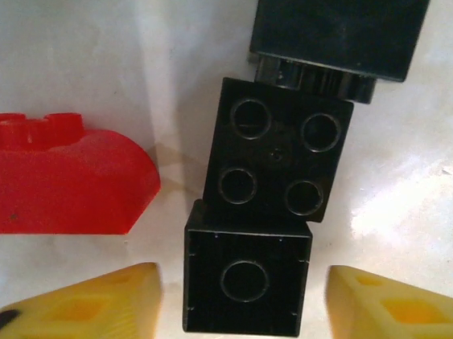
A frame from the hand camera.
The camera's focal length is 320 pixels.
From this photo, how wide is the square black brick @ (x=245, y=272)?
3.1 centimetres.
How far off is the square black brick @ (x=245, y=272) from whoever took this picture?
8.3 centimetres.
